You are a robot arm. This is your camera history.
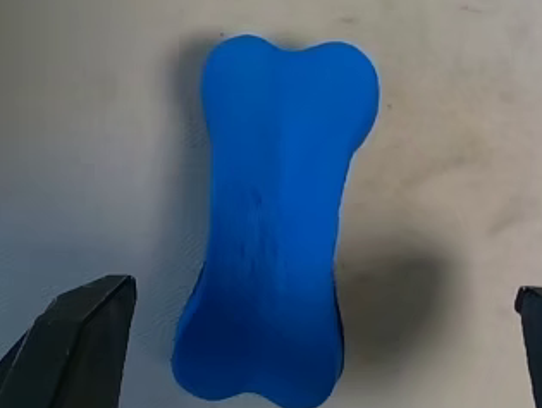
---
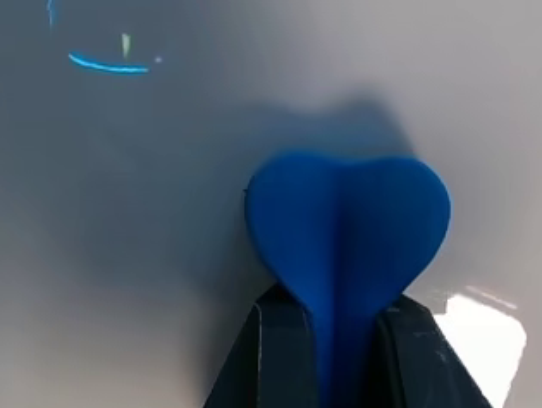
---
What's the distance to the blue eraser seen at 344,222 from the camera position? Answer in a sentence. Relative to the camera, the blue eraser seen at 344,222 sits at a depth of 110 mm.
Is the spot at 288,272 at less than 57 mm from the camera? no
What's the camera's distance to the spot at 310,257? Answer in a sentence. The distance from the camera to the spot at 310,257 comes out to 107 mm.
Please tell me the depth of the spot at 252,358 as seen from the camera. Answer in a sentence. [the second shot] Judging by eye, the spot at 252,358 is 93 mm from the camera.
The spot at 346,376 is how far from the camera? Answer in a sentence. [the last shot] The picture puts the spot at 346,376 at a depth of 106 mm.
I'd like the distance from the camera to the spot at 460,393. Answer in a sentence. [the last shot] The camera sees the spot at 460,393 at a depth of 88 mm.
